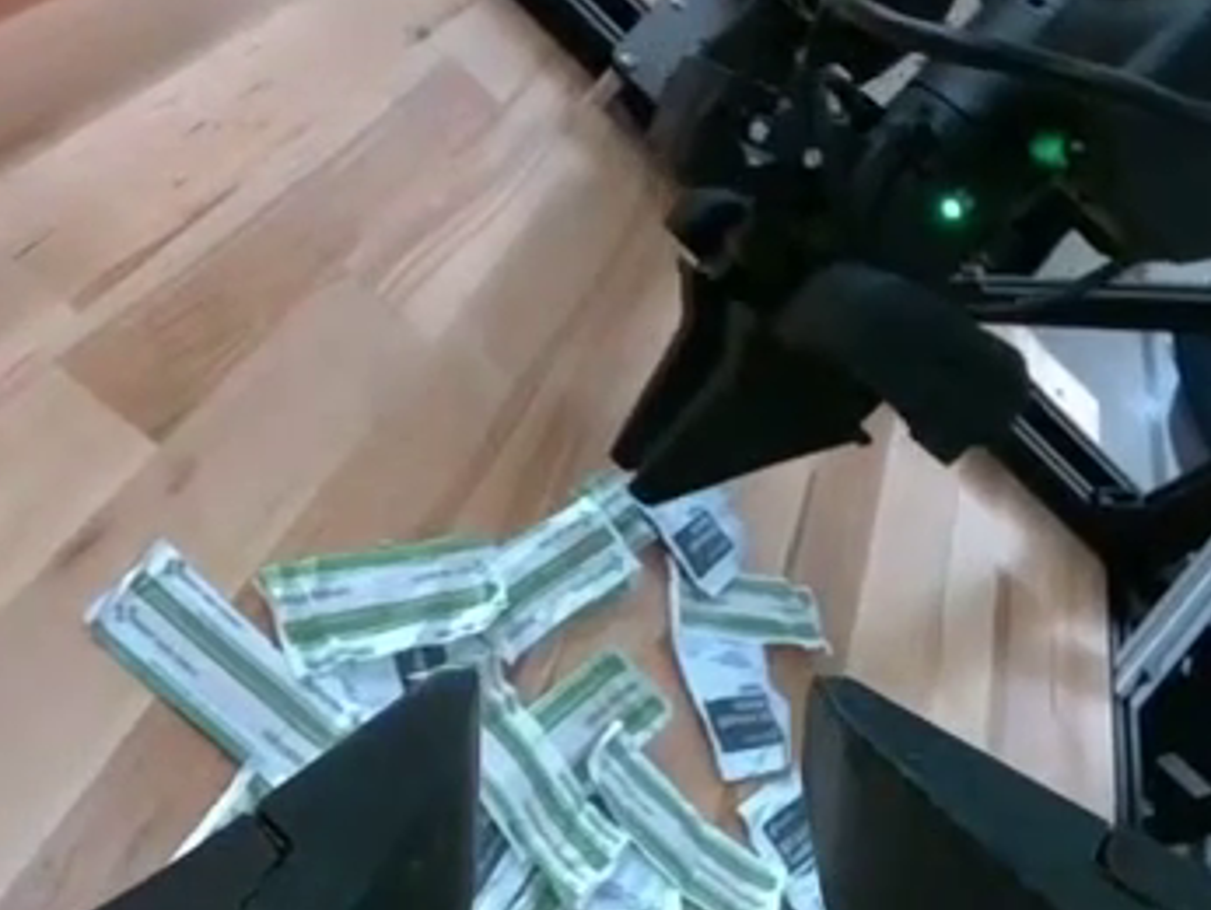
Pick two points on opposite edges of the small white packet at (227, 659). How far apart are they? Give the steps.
True size ~ 3.1 cm
Endpoints: (181, 708), (257, 630)
Apparent size = sqrt((257 - 181)**2 + (708 - 630)**2) = 109 px
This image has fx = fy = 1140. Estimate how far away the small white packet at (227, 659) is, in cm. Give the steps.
Distance = focal length * true size / apparent size = 1140 * 3.1 / 109 = 32.4 cm
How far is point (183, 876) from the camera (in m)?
0.07
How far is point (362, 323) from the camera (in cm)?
41.4
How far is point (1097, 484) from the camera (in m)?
0.70
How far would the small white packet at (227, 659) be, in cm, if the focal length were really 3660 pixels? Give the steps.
Distance = focal length * true size / apparent size = 3660 * 3.1 / 109 = 104.1 cm
